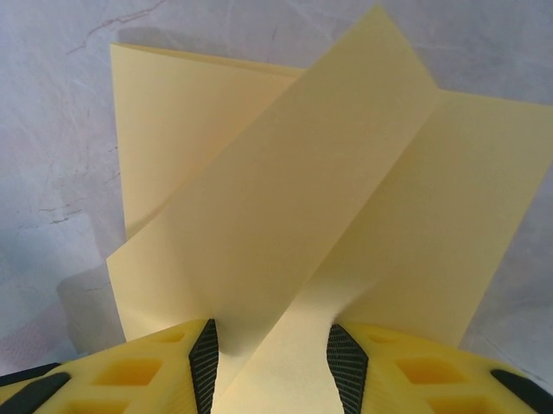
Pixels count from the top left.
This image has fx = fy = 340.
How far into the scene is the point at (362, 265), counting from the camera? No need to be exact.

3 inches

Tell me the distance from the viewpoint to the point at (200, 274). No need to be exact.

4 inches

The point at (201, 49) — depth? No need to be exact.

3 inches

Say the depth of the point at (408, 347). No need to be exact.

3 inches

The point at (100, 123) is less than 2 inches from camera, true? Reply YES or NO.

NO

